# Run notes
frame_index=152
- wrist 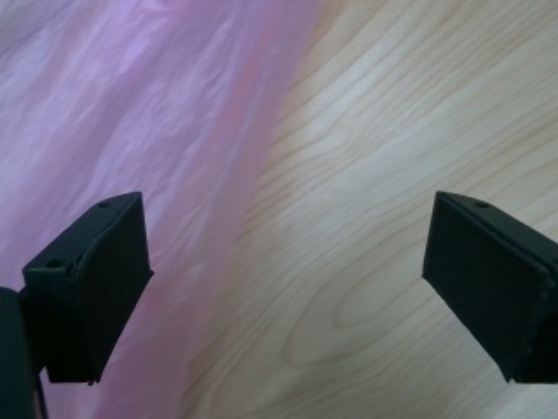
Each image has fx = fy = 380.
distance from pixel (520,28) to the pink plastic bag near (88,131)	212 mm
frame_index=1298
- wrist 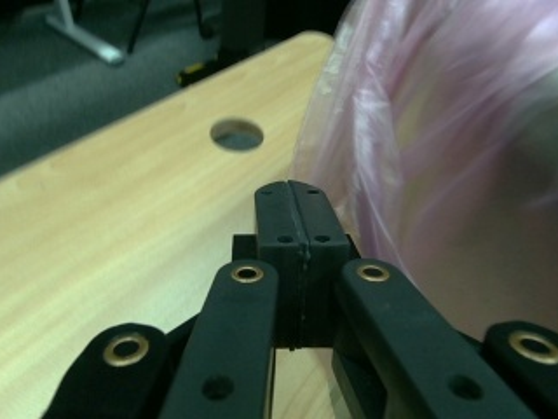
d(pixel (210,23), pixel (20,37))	852 mm
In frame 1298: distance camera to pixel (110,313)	221 mm
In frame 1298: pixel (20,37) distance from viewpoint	1568 mm
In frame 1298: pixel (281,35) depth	1413 mm
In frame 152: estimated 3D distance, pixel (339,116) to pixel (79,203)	127 mm
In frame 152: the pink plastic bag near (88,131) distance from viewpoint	188 mm
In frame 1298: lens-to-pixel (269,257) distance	86 mm
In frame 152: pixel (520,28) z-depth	177 mm
